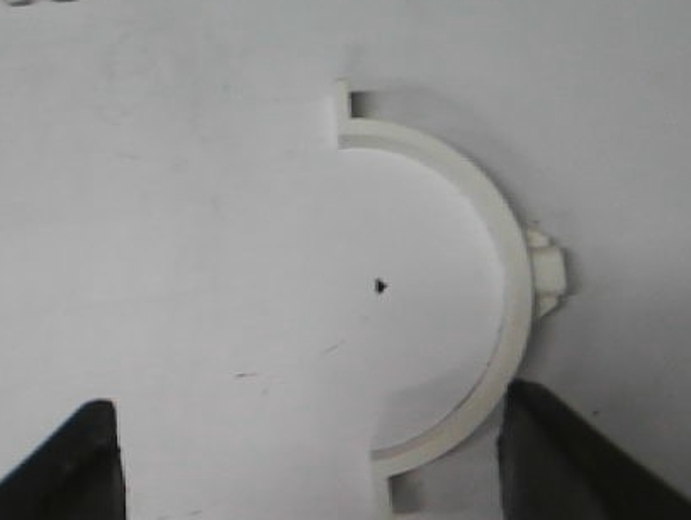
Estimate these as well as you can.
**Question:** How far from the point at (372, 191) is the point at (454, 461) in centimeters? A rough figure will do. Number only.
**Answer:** 10

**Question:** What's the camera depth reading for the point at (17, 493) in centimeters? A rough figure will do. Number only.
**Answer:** 9

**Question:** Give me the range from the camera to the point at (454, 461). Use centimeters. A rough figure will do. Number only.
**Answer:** 30

